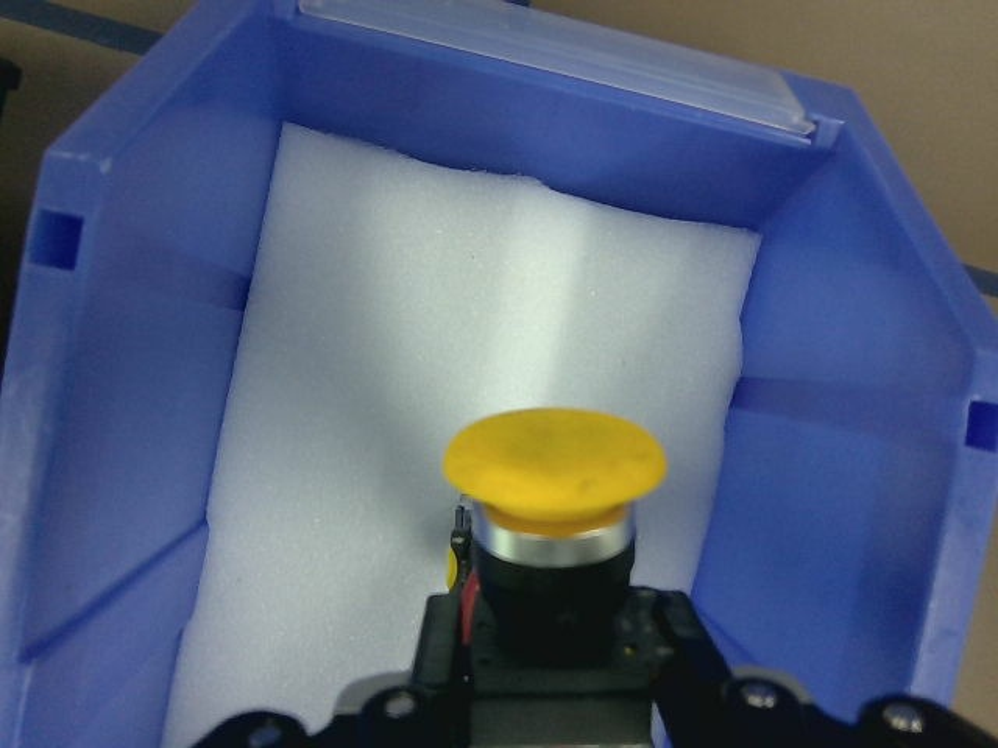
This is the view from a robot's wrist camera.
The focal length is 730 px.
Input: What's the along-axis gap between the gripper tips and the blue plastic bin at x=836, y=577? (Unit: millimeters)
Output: Roughly 30 millimeters ahead of the tips.
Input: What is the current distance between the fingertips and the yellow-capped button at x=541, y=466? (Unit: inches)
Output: I estimate 1.8 inches.
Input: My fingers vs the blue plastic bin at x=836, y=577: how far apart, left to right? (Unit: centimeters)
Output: 7.6 centimeters to the right, more or less.
